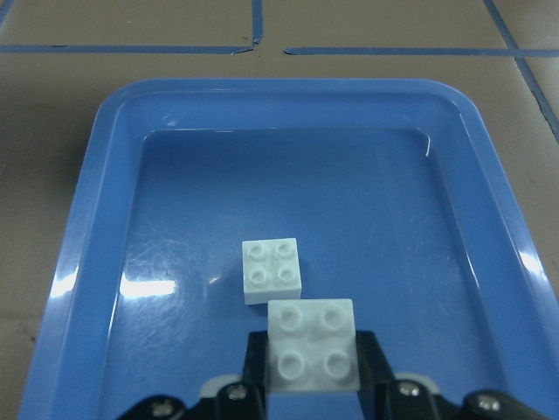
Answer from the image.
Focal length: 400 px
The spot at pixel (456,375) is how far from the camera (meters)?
0.219
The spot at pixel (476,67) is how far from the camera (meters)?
0.362
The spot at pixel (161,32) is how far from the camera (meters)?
0.372
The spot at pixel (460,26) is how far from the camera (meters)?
0.395
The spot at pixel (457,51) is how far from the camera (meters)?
0.374
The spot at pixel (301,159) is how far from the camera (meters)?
0.296
